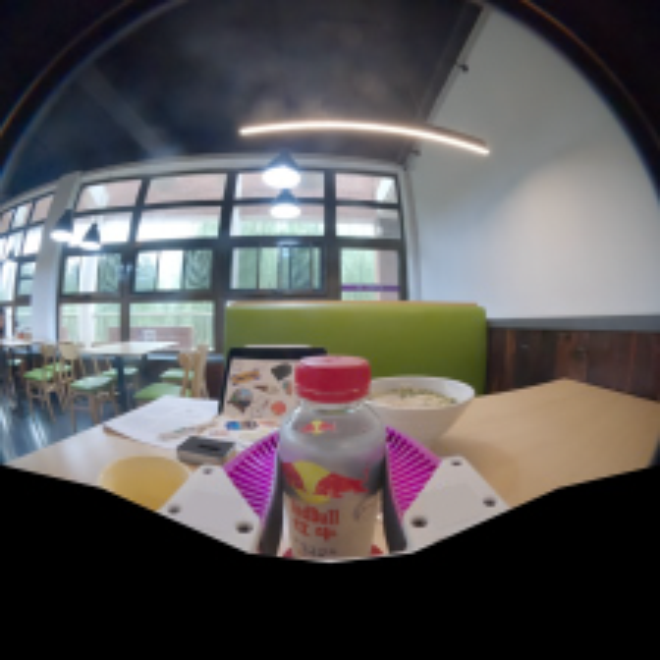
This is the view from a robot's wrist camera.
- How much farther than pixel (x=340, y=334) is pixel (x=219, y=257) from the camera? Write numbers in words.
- One hundred seventy-three centimetres.
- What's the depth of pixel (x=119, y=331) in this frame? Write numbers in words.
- Two hundred fifty-one centimetres.
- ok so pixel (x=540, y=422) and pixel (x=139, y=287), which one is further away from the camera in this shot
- Pixel (x=139, y=287).
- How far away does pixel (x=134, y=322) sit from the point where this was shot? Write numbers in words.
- Two hundred fifty-nine centimetres.
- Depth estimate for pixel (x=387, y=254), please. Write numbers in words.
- Three hundred eight centimetres.
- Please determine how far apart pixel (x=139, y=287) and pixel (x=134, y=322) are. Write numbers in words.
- Forty-six centimetres.
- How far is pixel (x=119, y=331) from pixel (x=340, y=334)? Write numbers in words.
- Three hundred thirteen centimetres.
